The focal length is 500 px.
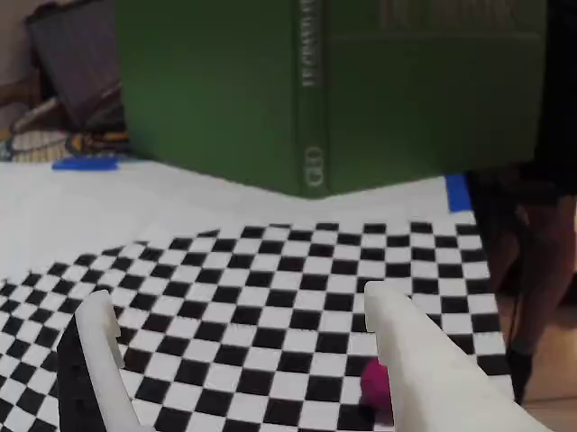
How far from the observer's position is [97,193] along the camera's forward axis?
1.607 feet

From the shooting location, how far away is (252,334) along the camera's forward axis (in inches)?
12.19

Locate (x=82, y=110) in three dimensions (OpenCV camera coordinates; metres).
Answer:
(-0.385, -0.163, 0.686)

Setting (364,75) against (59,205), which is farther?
(59,205)

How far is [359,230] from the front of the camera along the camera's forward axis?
16.47 inches

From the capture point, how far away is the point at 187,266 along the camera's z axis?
377mm

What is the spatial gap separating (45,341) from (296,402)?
18.6 cm

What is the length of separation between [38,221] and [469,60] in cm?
47.1

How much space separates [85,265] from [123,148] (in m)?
0.27

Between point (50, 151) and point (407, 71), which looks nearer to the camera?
point (407, 71)

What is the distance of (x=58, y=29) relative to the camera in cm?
67.4

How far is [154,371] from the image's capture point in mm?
276

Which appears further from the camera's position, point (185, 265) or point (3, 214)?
point (3, 214)

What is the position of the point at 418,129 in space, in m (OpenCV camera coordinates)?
(0.091, -0.081, 0.468)

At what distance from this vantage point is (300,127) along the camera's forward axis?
43.4cm

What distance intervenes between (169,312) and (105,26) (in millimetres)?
726

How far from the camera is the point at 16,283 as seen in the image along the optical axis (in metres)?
0.34

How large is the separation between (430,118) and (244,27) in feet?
0.65

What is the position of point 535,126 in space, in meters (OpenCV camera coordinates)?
(0.242, -0.099, 0.514)

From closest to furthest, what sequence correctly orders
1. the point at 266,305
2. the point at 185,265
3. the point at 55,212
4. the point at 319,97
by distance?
the point at 266,305
the point at 185,265
the point at 319,97
the point at 55,212

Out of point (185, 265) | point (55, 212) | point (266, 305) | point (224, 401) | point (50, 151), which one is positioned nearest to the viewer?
point (224, 401)

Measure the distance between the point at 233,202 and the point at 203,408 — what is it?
0.24 metres

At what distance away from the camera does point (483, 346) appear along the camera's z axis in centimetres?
28.8
